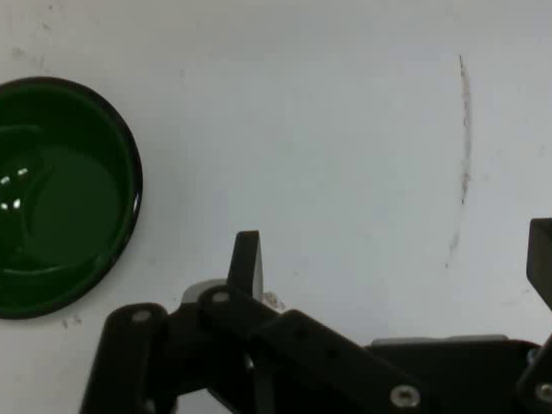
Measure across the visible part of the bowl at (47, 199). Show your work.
Physical size: about 14.3 cm
Edge pixels: (57, 79), (57, 310)
Apparent size = 310 - 79 = 231 px
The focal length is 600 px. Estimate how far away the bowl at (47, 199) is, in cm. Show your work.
Depth = focal length * physical size / apparent size = 600 * 14.3 / 231 = 37.1 cm
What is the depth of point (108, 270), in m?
0.370
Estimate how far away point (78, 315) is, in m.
0.377
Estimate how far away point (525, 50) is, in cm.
38.7
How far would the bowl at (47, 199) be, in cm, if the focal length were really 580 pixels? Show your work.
Depth = focal length * physical size / apparent size = 580 * 14.3 / 231 = 35.9 cm
